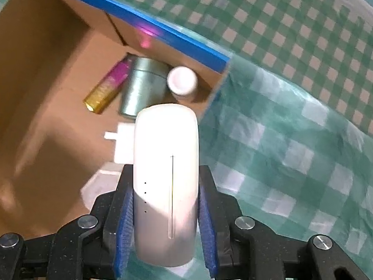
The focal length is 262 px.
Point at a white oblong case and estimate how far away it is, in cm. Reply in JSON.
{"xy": [166, 180], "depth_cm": 9.8}
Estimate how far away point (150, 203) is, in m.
0.099
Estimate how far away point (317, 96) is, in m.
0.600
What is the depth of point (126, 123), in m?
0.265
